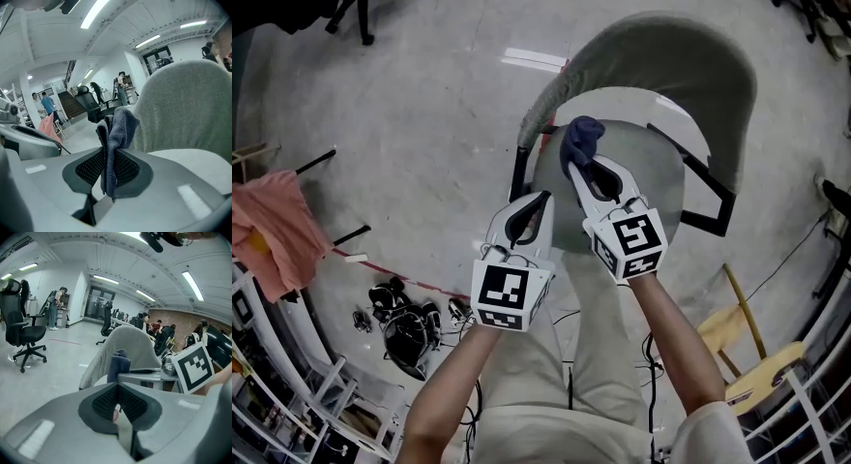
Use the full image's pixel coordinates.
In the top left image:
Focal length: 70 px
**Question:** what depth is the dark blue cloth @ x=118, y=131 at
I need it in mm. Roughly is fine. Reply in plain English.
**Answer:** Seen from the camera, the dark blue cloth @ x=118, y=131 lies at a depth of 100 mm.

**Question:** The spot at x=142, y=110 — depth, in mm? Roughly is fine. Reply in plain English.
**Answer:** From the viewpoint of this photo, the spot at x=142, y=110 is 203 mm away.

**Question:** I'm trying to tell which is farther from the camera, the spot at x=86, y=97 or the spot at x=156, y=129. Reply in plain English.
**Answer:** Between the spot at x=156, y=129 and the spot at x=86, y=97, the one that lies farther from the camera is the spot at x=86, y=97.

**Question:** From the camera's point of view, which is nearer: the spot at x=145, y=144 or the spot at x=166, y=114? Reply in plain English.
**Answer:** Looking at the spot at x=145, y=144 and the spot at x=166, y=114, what sits nearer the lens is the spot at x=166, y=114.

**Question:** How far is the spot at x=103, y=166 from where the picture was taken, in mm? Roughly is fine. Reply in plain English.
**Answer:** The z-distance from the camera to the spot at x=103, y=166 is 91 mm.

